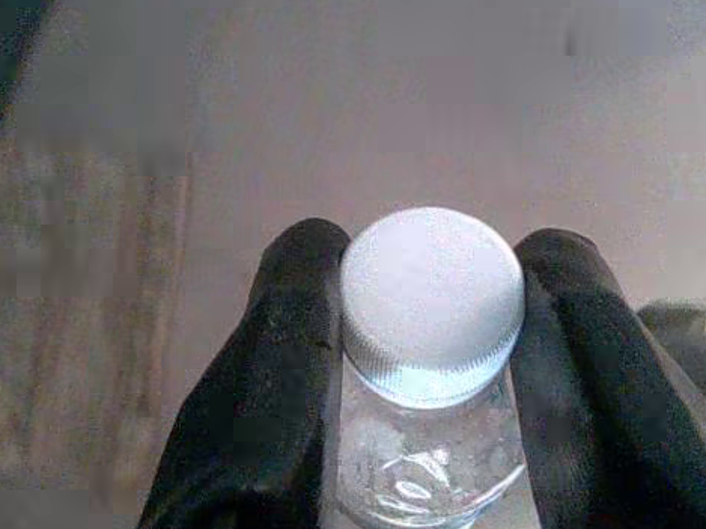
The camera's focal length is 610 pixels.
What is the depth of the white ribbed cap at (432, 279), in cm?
8.9
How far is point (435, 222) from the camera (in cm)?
9.2
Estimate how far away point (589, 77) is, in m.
0.602
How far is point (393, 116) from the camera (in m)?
0.639
